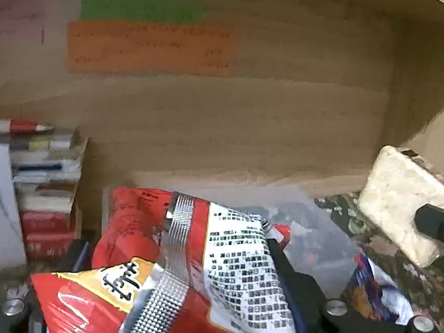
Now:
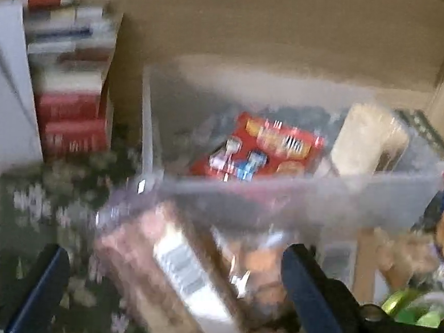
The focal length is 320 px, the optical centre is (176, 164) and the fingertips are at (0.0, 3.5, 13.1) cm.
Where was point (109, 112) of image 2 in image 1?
[78, 219]
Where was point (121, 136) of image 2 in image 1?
[88, 239]
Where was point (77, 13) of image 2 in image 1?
[50, 144]
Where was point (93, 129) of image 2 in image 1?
[65, 237]
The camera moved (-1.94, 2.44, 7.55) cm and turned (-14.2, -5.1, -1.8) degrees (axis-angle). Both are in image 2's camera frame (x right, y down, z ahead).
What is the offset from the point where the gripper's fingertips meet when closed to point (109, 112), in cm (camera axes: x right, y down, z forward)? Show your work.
In image 1: (78, 219)
Lens distortion: too large to triangulate
Estimated depth ≈ 30.4 cm
Right of the camera ≈ -6.6 cm
Down from the camera ≈ -5.1 cm
Offset = (right, down, depth) - fingertips = (-6.6, -5.1, 30.4) - (0.0, 3.5, 13.1) = (-6.6, -8.6, 17.3) cm
Between the fingers? no
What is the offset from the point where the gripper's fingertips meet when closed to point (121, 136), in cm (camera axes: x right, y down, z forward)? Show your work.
In image 1: (88, 239)
Lens distortion: too large to triangulate
Estimated depth ≈ 32.6 cm
Right of the camera ≈ -5.7 cm
Down from the camera ≈ -3.0 cm
Offset = (right, down, depth) - fingertips = (-5.7, -3.0, 32.6) - (0.0, 3.5, 13.1) = (-5.7, -6.5, 19.5) cm
Between the fingers? no
